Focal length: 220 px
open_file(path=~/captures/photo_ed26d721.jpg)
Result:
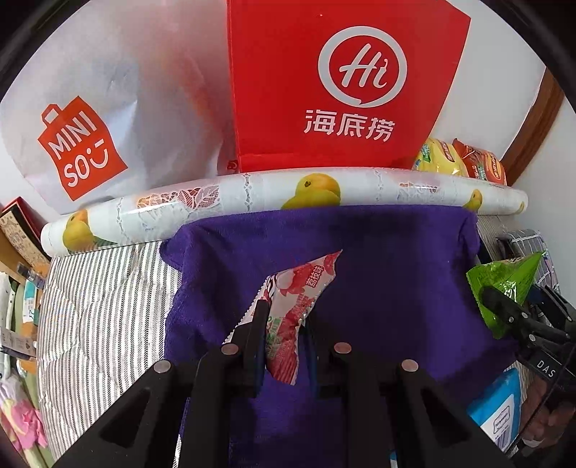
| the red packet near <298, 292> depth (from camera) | 104 millimetres. |
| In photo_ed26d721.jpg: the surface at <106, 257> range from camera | 191 millimetres. |
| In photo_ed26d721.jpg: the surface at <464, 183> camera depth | 213 millimetres. |
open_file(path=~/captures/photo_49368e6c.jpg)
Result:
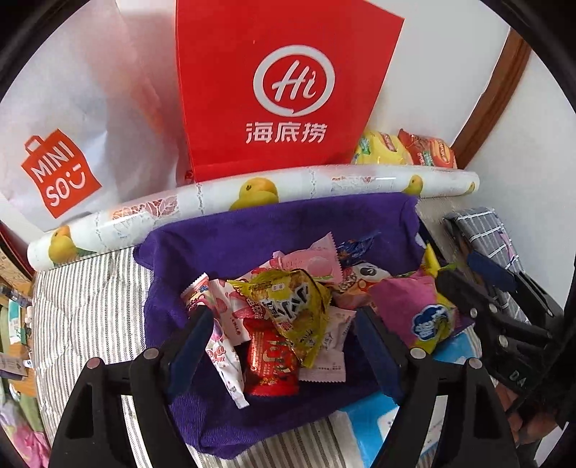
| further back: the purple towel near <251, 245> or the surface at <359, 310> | The purple towel near <251, 245>. |
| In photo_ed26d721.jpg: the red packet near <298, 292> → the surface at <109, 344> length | 190 millimetres. |
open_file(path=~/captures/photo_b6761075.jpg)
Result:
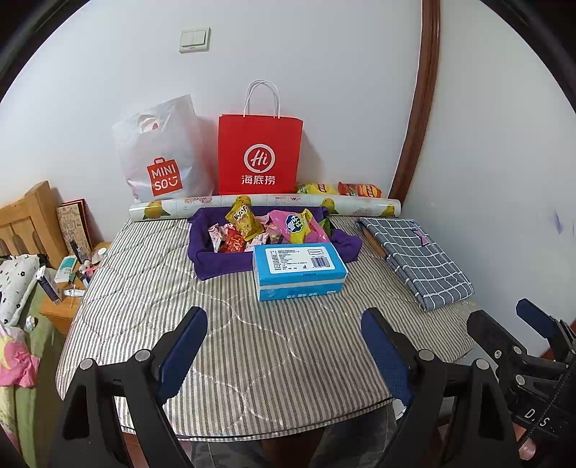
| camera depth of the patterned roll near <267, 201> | 589 millimetres. |
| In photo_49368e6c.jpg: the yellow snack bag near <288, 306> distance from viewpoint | 133 millimetres. |
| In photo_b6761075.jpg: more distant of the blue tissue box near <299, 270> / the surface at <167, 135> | The surface at <167, 135>. |
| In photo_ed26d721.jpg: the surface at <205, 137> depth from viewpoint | 192 millimetres. |
